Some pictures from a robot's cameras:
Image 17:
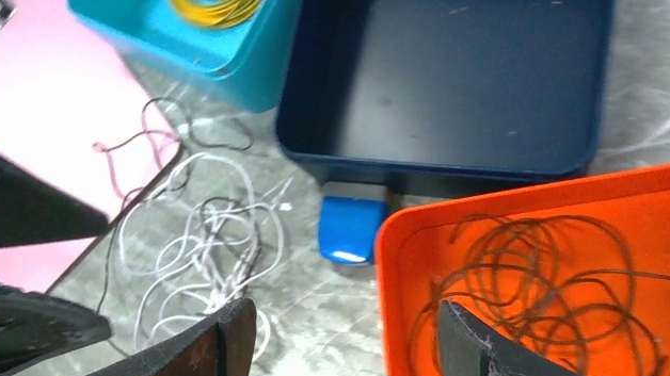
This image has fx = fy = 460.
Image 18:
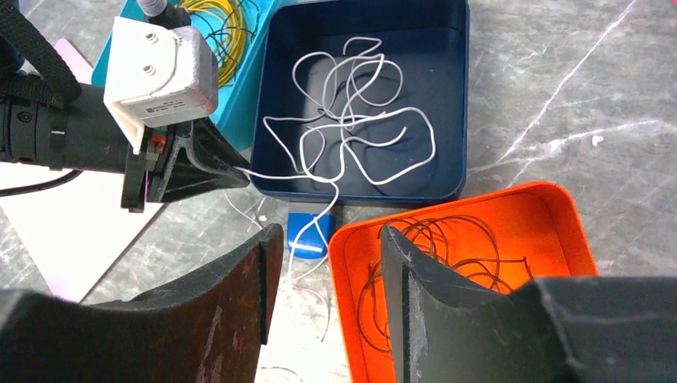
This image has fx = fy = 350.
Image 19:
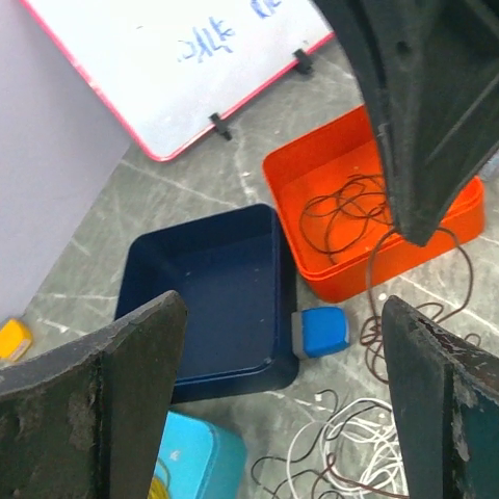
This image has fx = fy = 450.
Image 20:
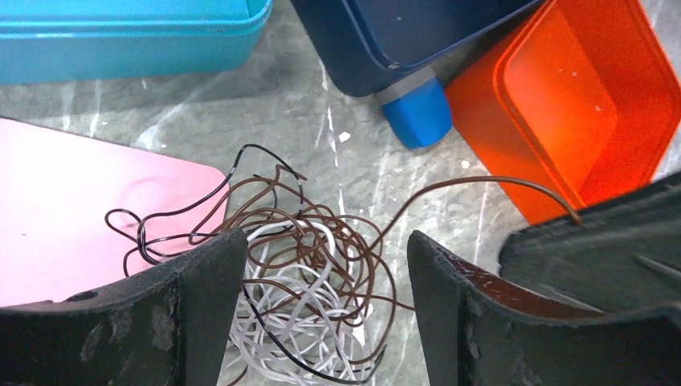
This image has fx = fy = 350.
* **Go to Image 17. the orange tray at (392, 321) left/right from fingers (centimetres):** right 2
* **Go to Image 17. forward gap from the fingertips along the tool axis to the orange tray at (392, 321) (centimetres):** 6
